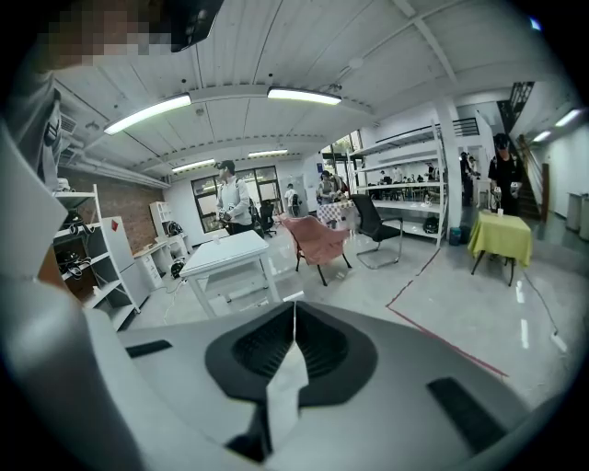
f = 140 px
Depth of pixel column 241, row 259 from the viewer?
Around 0.81 metres.
Depth of pixel column 340, row 271 from the viewer?
Around 1.78 metres.
Depth of pixel column 265, row 189 from the viewer?
Around 5.12 metres.
